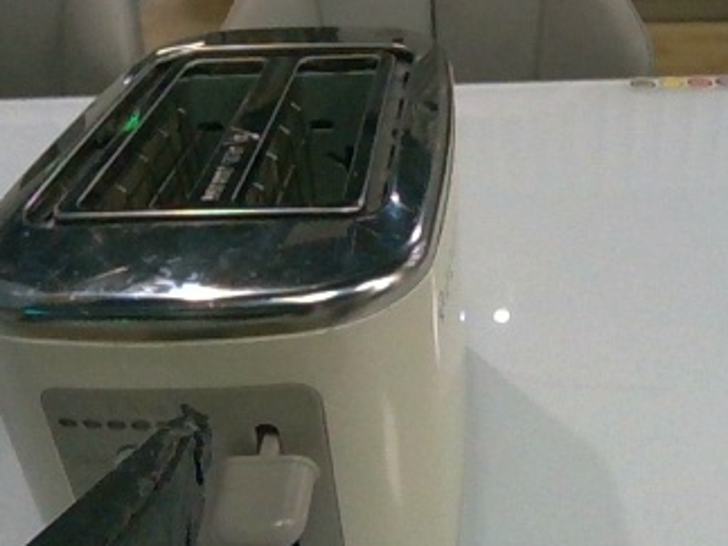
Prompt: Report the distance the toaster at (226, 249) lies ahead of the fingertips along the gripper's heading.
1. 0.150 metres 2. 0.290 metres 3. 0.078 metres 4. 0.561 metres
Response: 1.

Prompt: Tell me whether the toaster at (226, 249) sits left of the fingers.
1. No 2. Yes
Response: 2.

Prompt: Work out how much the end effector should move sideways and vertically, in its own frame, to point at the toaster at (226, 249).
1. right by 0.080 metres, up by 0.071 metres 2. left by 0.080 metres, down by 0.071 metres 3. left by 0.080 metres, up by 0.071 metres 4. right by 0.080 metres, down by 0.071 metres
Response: 2.

